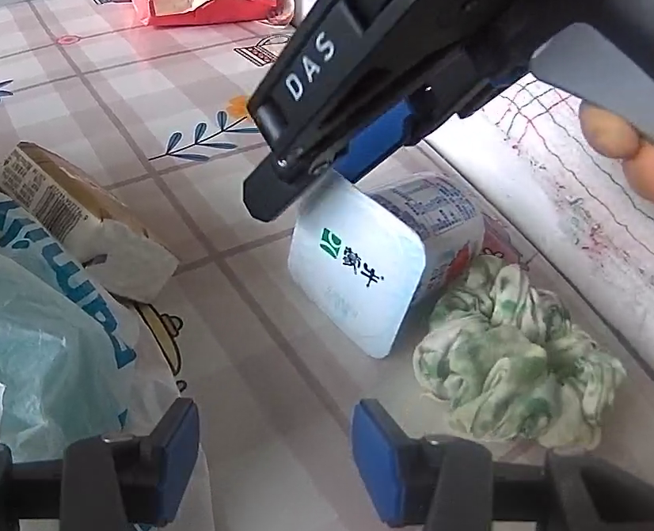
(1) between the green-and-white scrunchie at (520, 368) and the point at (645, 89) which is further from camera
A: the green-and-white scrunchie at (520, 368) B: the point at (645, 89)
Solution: A
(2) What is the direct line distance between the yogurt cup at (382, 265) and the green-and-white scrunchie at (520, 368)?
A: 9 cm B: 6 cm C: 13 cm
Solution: B
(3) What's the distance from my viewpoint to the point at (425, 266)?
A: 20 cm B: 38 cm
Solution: A
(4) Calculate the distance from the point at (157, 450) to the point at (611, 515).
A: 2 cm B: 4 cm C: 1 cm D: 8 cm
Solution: D
